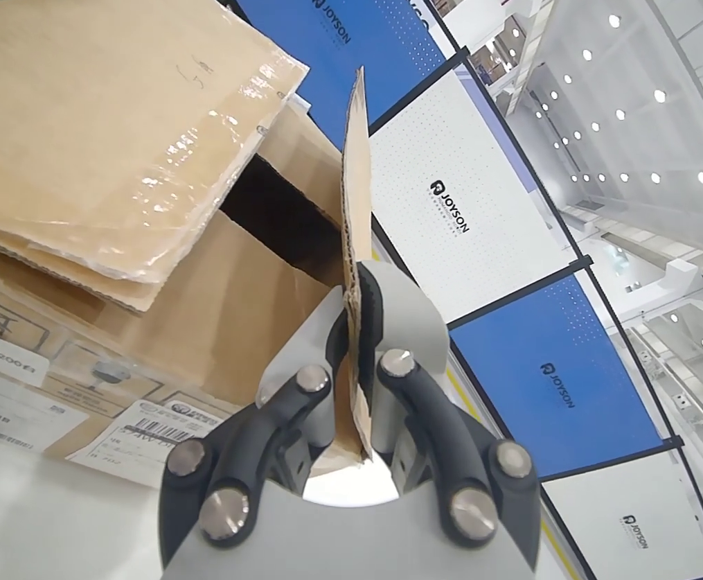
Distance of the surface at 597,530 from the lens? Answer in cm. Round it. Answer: ~252 centimeters
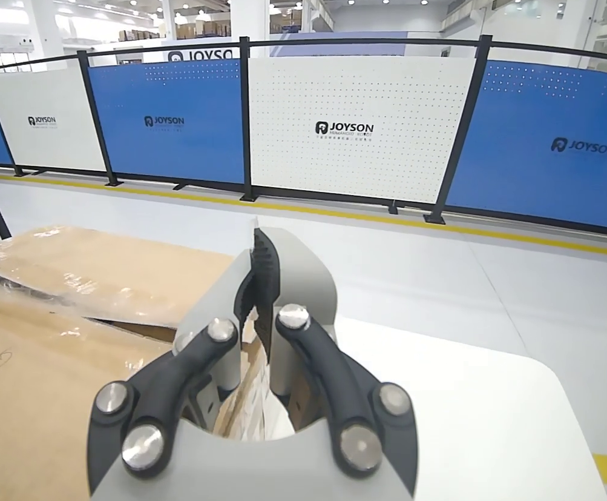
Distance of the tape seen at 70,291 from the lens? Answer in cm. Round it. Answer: ~21 centimeters
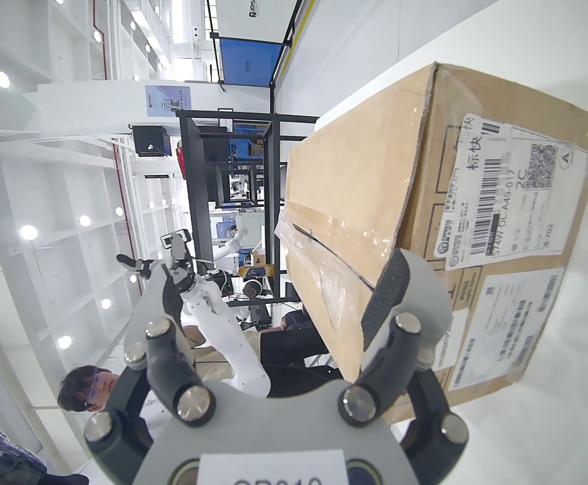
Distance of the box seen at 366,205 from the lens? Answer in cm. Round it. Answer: ~15 centimeters
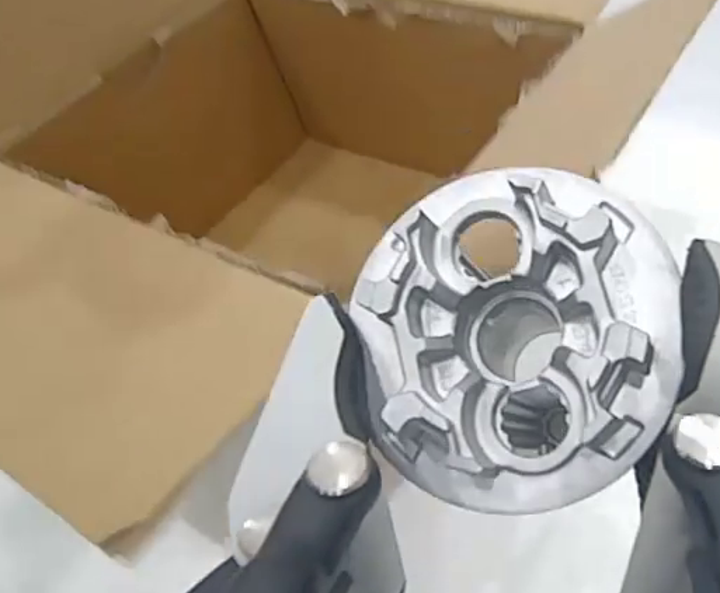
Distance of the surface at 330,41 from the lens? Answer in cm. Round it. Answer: ~54 centimeters
